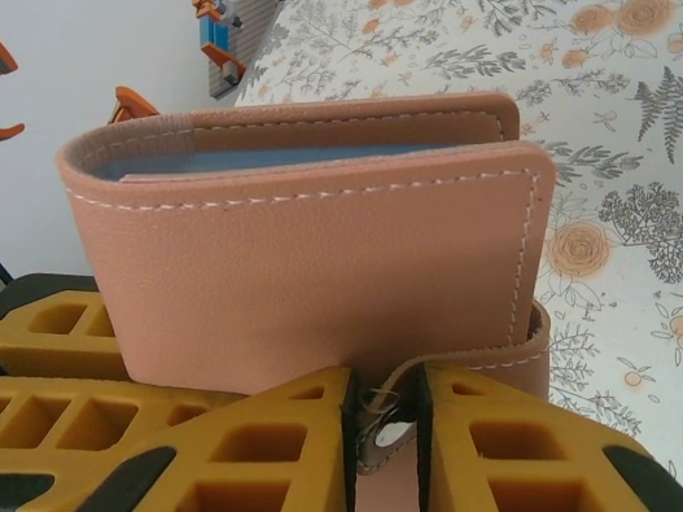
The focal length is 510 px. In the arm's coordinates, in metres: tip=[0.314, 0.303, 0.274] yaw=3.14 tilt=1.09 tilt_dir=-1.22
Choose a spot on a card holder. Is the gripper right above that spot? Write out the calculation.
Card holder: pixel (246, 278)
Going straight down, the gripper lands at: (388, 391)
Gap right in the image ~ -0.003 m
Gap up in the image ~ 0.011 m
Image right, in the arm's axes = (cos(yaw), sin(yaw)) = (cos(3.14), sin(3.14)) = (-1.000, 0.002)
Image up, in the arm's axes = (-sin(yaw), cos(yaw)) = (-0.002, -1.000)
Move = gap right * image right + gap up * image up = -0.003 * (-1.000, 0.002) + 0.011 * (-0.002, -1.000) = (0.003, -0.011) m
Target = tip + move = (0.314, 0.303) + (0.003, -0.011) = (0.317, 0.292) m
Length of the move = sqrt(0.003**2 + (-0.011)**2) = 0.011 m
Lined up (within 0.02 m)? 0.011 < 0.02, so yes
